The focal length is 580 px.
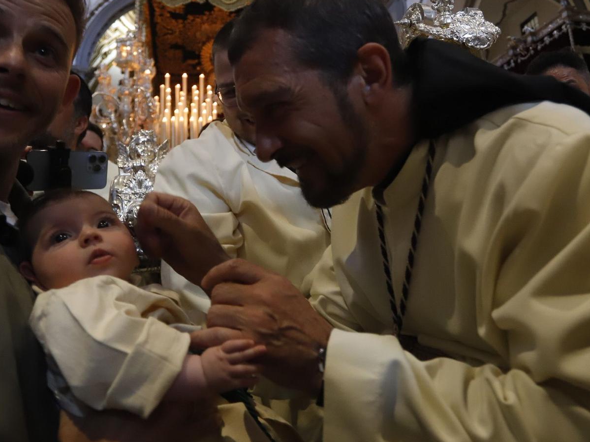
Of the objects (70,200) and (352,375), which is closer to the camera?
(352,375)

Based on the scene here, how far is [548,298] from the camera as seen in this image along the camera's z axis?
3.18 ft

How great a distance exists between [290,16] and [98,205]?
0.64m

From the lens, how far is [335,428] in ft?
3.35

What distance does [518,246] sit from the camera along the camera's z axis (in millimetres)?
1058

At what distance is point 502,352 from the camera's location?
111cm

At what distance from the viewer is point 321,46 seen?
1285 mm

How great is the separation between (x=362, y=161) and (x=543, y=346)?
0.56 meters

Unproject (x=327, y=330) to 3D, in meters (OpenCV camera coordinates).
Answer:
(0.07, 0.22, 1.16)

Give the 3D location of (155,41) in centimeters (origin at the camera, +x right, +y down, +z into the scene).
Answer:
(-219, -284, 904)

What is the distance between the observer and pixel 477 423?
3.12 feet

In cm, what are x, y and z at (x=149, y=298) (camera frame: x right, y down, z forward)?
(-31, 17, 127)

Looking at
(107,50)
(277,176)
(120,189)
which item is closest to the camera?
(277,176)

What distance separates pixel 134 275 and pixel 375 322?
47.4 inches

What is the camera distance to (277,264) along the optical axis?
83.4 inches

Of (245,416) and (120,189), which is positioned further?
(120,189)

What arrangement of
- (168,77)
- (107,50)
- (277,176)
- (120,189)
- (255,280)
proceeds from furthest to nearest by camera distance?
(107,50) > (168,77) > (120,189) > (277,176) > (255,280)

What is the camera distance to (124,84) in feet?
21.9

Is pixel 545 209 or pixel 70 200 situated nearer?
pixel 545 209

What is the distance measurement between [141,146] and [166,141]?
1.24m

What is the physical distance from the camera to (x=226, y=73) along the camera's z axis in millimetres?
2194

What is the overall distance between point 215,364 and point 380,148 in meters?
0.61

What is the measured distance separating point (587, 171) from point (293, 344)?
624 millimetres
